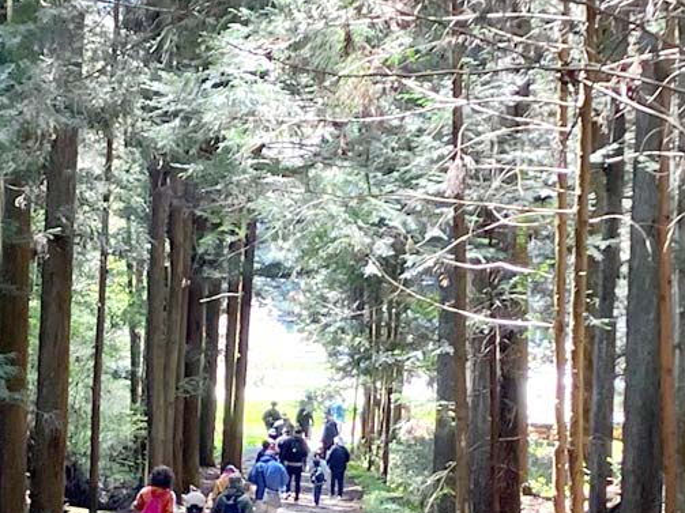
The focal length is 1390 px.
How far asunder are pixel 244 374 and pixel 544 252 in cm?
1640

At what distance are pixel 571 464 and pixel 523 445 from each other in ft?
23.9

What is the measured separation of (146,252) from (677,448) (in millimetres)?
18920

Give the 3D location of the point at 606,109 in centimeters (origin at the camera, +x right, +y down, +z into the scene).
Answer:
(224, -124, 1187)

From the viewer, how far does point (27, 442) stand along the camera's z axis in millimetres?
23707

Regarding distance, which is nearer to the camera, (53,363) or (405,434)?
(53,363)

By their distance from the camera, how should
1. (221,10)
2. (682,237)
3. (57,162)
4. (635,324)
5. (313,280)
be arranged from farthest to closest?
(313,280) → (57,162) → (635,324) → (682,237) → (221,10)

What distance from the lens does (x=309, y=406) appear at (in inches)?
2346

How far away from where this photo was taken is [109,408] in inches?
1485

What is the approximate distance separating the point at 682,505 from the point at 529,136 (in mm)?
4431

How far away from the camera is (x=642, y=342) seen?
16.9 meters

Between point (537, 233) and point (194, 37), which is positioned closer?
point (537, 233)

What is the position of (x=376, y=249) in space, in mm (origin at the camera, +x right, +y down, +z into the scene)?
(397, -75, 16229)

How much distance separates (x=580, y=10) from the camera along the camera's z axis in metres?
10.2

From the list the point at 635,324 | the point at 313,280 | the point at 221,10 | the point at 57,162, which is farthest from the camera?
the point at 313,280

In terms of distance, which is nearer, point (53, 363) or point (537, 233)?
point (537, 233)

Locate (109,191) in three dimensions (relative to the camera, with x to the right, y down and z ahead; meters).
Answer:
(-4.65, -1.30, 28.04)

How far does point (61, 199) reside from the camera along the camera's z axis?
21497 mm

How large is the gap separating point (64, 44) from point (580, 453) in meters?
11.3

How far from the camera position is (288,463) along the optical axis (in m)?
37.9

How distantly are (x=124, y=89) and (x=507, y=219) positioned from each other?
1066 cm

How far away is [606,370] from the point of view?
23.0 metres

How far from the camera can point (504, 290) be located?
14327mm
